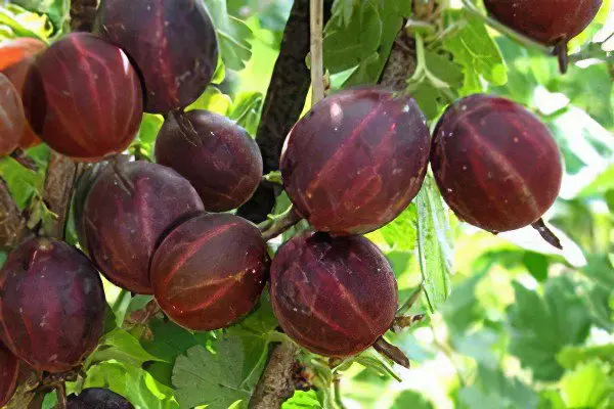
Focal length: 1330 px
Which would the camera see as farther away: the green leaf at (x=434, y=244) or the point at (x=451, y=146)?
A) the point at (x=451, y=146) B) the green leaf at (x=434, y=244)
B)
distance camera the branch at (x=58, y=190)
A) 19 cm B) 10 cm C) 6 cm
A)
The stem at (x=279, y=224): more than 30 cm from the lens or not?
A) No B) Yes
A)
